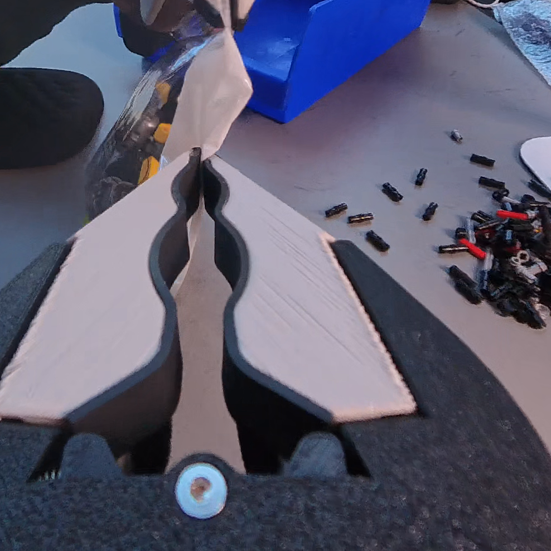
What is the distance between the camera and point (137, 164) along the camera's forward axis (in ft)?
0.53

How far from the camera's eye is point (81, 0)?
266 millimetres

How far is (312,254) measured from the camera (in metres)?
0.10

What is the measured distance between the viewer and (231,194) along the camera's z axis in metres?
0.11

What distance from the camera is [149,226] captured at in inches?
3.80

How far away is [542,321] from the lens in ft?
0.91

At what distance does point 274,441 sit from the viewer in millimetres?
80

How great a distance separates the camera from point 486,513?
64mm

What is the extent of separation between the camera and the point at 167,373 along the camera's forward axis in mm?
72
